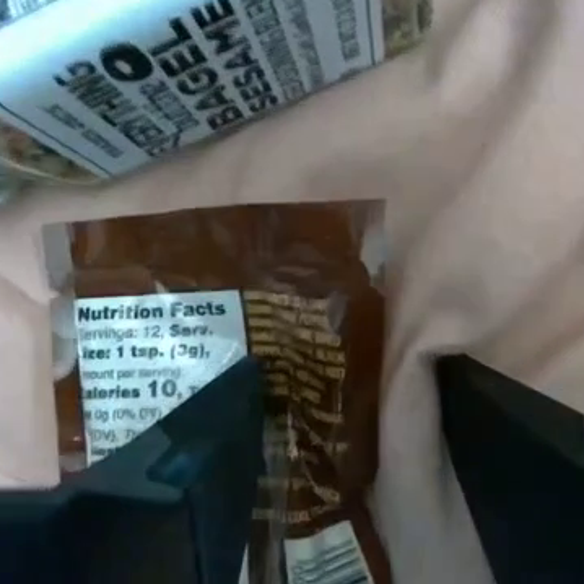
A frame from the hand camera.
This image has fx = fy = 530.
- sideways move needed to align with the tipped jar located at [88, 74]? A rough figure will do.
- From here, 0.04 meters to the left.
